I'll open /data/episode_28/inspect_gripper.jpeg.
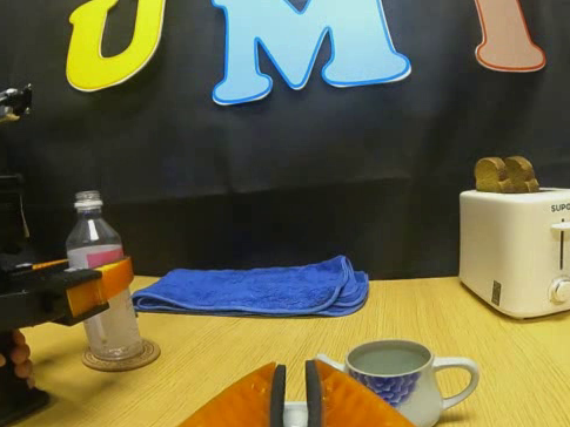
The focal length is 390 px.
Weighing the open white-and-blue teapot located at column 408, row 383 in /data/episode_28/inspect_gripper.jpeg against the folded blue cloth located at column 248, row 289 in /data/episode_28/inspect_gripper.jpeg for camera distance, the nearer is the open white-and-blue teapot.
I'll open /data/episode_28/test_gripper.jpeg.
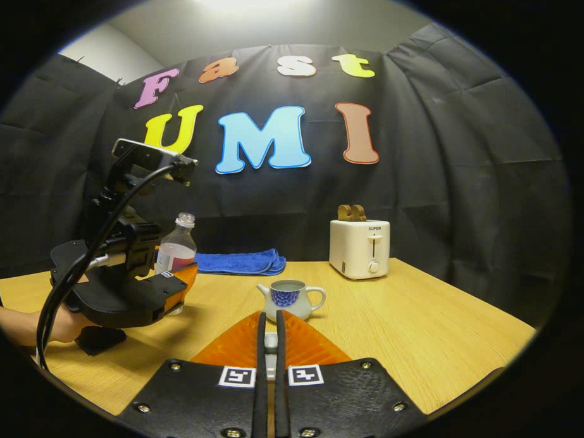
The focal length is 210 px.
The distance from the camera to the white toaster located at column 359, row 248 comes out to 18.8 inches.
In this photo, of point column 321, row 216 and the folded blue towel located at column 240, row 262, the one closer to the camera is the folded blue towel located at column 240, row 262.
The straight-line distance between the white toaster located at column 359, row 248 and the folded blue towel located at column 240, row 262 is 13.9 inches.
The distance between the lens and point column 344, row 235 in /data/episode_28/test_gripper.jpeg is 21.0 inches.
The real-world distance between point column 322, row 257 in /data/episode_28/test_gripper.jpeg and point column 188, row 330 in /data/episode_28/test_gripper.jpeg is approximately 21.9 inches.
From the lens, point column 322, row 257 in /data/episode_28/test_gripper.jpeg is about 28.3 inches away.
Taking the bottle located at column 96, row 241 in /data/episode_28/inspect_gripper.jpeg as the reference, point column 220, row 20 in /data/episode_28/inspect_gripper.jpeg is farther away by 12.5 inches.
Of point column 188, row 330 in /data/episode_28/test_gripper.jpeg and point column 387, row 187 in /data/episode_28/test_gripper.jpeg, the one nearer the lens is point column 188, row 330 in /data/episode_28/test_gripper.jpeg.
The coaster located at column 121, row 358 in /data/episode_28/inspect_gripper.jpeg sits 13.2 inches from the camera.
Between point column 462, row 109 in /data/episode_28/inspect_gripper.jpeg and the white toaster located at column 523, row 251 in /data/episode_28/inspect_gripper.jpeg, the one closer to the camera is the white toaster located at column 523, row 251 in /data/episode_28/inspect_gripper.jpeg.
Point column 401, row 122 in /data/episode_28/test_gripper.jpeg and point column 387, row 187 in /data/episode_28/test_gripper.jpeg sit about 14.5 inches from each other.
